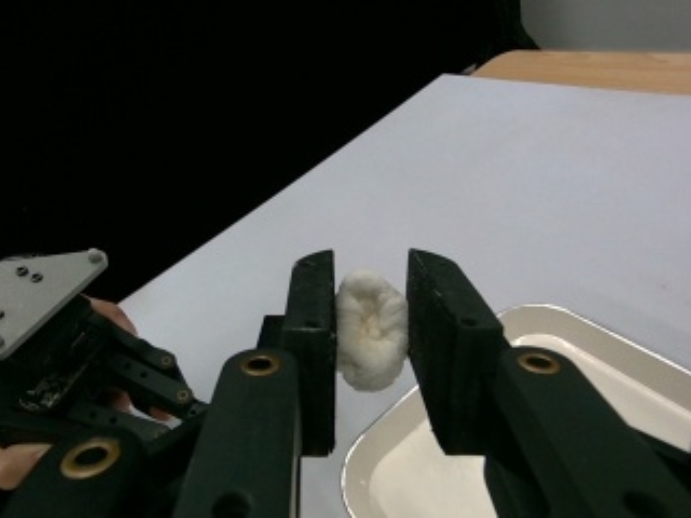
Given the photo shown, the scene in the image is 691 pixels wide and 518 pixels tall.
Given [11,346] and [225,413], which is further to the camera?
[11,346]

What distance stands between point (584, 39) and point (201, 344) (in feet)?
2.964

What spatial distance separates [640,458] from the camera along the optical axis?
0.051 m

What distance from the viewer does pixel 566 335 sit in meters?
0.251

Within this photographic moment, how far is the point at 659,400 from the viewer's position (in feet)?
0.701

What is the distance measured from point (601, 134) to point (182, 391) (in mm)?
358

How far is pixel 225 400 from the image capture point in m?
0.061

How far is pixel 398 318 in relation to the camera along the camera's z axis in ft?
0.304

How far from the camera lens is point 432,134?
49.4 cm

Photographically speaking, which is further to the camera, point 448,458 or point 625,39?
point 625,39

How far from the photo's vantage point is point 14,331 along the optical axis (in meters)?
0.181

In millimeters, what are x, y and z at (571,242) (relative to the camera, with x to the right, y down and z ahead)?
(145, -10, 306)

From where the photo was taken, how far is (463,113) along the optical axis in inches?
19.74

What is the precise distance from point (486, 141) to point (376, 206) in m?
0.119

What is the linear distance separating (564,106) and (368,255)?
0.228 m

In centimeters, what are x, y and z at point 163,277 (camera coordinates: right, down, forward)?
(-20.0, 2.0, 50.7)

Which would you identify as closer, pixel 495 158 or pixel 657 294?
pixel 657 294

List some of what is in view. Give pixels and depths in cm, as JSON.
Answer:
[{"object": "cotton ball", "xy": [370, 326], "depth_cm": 9.1}]
